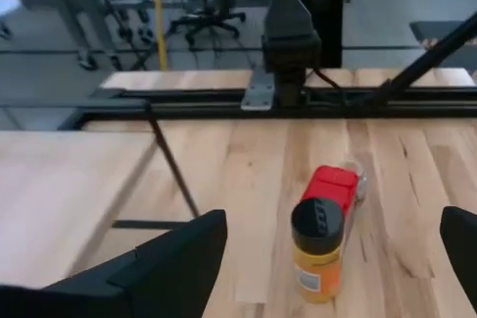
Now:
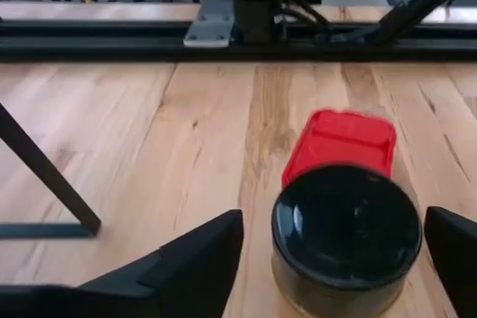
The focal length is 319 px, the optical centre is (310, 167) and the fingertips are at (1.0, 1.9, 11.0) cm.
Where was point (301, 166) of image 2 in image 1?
[308, 196]
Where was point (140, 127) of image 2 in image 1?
[216, 166]
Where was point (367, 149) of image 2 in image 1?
[341, 188]
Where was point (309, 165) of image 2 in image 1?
[312, 196]
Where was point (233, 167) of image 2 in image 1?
[274, 192]
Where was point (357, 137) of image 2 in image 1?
[337, 182]
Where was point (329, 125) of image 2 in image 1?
[325, 174]
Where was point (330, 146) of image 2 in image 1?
[323, 186]
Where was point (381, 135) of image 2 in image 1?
[350, 181]
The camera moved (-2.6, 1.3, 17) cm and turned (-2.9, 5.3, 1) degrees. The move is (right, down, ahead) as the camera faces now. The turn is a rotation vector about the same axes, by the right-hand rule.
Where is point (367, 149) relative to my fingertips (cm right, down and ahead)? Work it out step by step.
Match in image 1: (341, 188)
Lens distortion: small
Corrected for the turn = (341, 188) rotated by (2.9, -5.3, -1) degrees = (312, 171)
Disparity in x = 312 - 367 = -55 px
Pixels from centre = 312 - 310 = 2 px
Depth = (focal length * move right - pixels from centre * move ahead) / disparity = (319 * (-2.6) - 2 * 17) / (-55) = (-829.4 - 34) / (-55) = -863.4 / (-55) = 15.7 cm
Right of the camera = (x - centre x) * depth / focal length = (367 - 310) * 15.7 / 319 = 2.8 cm
Down from the camera = (y - centre y) * depth / focal length = (149 - 167) * 15.7 / 319 = -0.9 cm
From the fingertips = (right, down, depth) - fingertips = (2.8, -0.9, 15.7) - (1.0, 1.9, 11.0) = (1.8, -2.8, 4.7) cm
Between the fingers? no
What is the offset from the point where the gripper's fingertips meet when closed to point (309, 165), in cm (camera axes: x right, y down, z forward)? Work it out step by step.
Match in image 1: (312, 196)
Lens distortion: small
Corrected for the turn = (312, 196) rotated by (2.9, -5.3, -1) degrees = (283, 180)
Disparity in x = 283 - 309 = -26 px
Pixels from centre = 283 - 310 = -27 px
Depth = (focal length * move right - pixels from centre * move ahead) / disparity = (319 * (-2.6) - (-27) * 17) / (-26) = (-829.4 - (-459)) / (-26) = -370.4 / (-26) = 14.2 cm
Right of the camera = (x - centre x) * depth / focal length = (309 - 310) * 14.2 / 319 = 0.0 cm
Down from the camera = (y - centre y) * depth / focal length = (165 - 167) * 14.2 / 319 = -0.1 cm
From the fingertips = (right, down, depth) - fingertips = (0.0, -0.1, 14.2) - (1.0, 1.9, 11.0) = (-1.0, -2.0, 3.2) cm
Between the fingers? no
